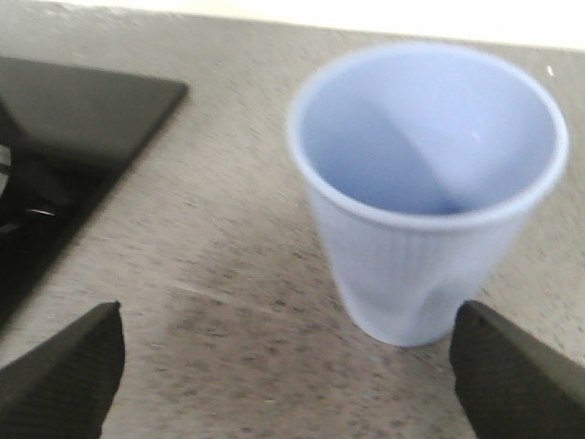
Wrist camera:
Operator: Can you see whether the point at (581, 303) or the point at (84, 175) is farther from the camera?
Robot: point at (84, 175)
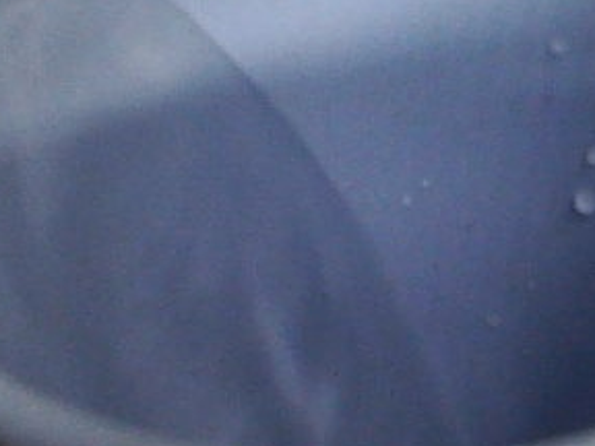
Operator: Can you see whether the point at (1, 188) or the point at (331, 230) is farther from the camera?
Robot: point at (331, 230)
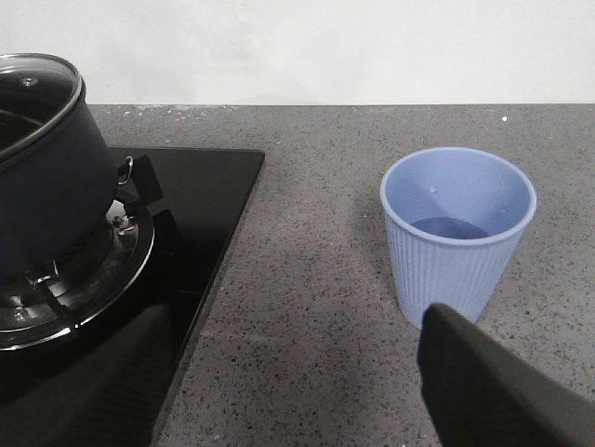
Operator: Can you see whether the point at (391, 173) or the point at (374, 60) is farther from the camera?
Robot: point at (374, 60)
